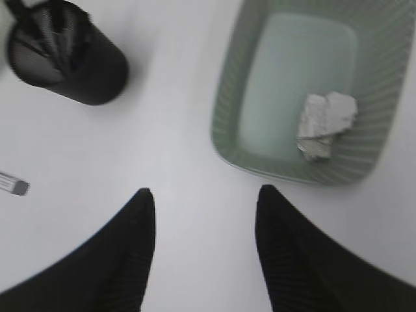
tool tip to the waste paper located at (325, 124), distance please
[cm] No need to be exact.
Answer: ~22 cm
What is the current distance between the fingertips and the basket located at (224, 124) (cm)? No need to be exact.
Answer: ~23 cm
